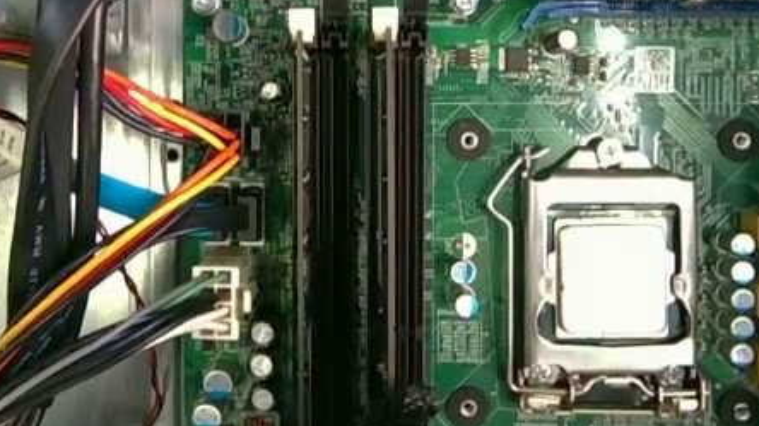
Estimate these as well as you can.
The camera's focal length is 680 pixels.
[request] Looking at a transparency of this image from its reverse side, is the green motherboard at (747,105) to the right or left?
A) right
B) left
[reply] B)
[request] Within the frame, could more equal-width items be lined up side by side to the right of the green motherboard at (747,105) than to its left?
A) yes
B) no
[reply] B)
